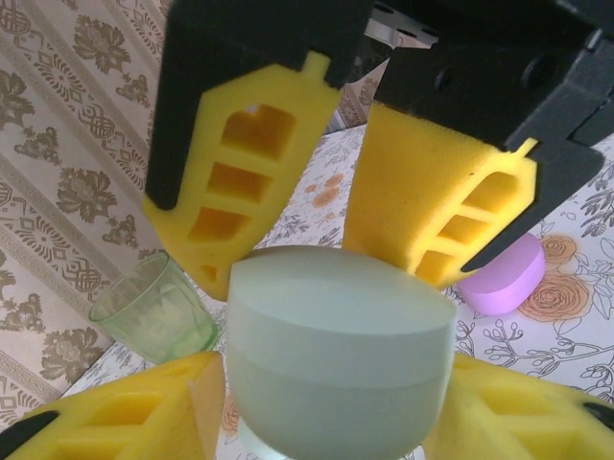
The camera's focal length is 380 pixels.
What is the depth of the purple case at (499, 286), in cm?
22.6
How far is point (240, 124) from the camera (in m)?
0.07
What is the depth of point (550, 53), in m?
0.06
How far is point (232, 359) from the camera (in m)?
0.07
